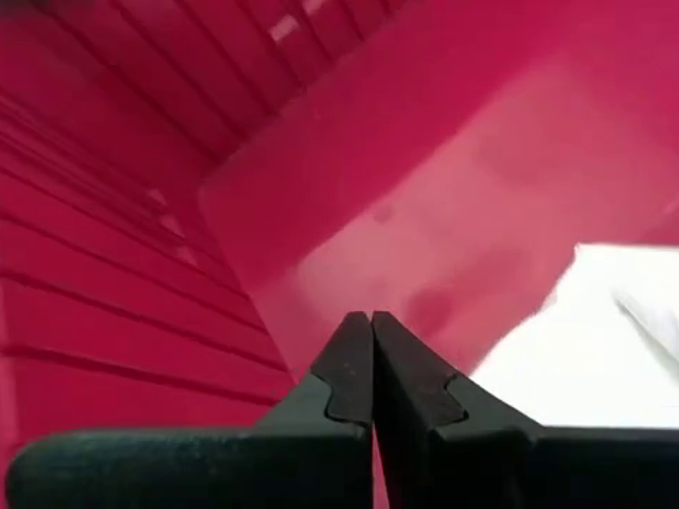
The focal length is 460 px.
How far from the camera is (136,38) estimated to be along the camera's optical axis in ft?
0.944

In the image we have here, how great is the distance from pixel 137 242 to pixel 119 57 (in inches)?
5.12

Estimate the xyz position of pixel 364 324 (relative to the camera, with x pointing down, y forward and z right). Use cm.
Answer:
(1.5, 9.7, 0.5)

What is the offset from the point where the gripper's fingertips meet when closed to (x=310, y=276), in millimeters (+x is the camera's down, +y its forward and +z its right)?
(-3, 223, -28)

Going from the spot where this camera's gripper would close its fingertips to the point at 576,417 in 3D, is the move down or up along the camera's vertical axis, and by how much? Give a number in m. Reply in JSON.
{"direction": "down", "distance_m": 0.061}

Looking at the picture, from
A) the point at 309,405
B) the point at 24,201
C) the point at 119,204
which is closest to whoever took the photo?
the point at 309,405

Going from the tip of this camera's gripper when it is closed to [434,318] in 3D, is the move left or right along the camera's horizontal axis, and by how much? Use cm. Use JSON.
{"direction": "right", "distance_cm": 5.3}

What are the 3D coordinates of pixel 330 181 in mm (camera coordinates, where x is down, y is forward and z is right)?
(-56, 353, -8)

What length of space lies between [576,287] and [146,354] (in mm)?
225

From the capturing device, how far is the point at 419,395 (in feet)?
0.221

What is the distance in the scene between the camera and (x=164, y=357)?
0.195 metres

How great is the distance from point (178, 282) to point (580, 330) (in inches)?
8.72

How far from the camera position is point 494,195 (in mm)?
306

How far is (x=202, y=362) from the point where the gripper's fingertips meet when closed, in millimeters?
135

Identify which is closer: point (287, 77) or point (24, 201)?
point (24, 201)

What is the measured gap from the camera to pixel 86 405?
0.143 m

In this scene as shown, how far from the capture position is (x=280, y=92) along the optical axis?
1.222 ft

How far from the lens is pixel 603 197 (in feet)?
0.926

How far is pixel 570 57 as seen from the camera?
32.5 cm

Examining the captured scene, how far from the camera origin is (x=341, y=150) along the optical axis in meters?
0.359

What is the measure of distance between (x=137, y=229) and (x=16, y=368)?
144mm

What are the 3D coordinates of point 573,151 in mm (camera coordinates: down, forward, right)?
(-66, 299, 150)

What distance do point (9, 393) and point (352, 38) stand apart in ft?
1.126

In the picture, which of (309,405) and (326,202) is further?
(326,202)

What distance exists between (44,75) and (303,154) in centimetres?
18.2

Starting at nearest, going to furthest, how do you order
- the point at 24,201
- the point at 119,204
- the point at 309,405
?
1. the point at 309,405
2. the point at 24,201
3. the point at 119,204

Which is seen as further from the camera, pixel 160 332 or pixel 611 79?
pixel 611 79
